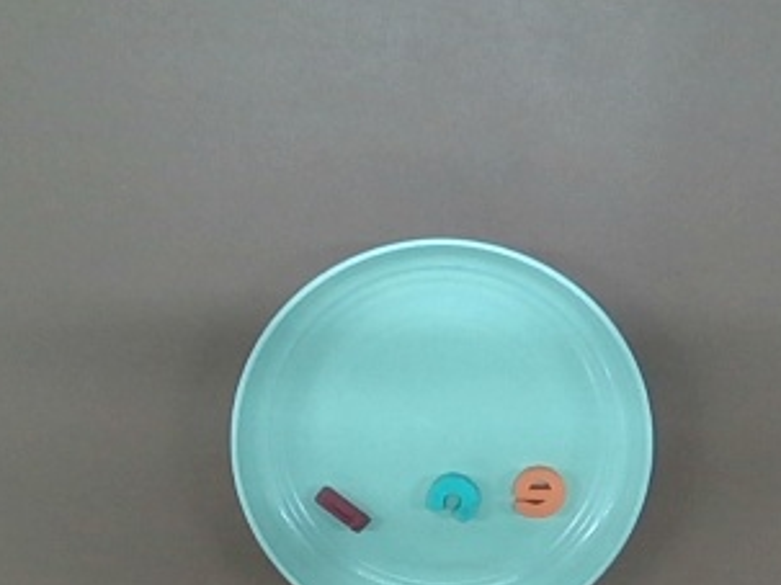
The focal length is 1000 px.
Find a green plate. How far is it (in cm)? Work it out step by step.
Pixel: (431, 359)
Edges: (233, 441), (650, 441)
Apparent size = 650 - 233 = 417 px
Actual size ≈ 19.5 cm
Distance from the camera = focal length × actual size / apparent size = 1000 × 19.5 / 417 = 46.8 cm
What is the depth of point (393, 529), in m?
0.500
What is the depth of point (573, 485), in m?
0.489
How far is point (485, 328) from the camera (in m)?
0.473
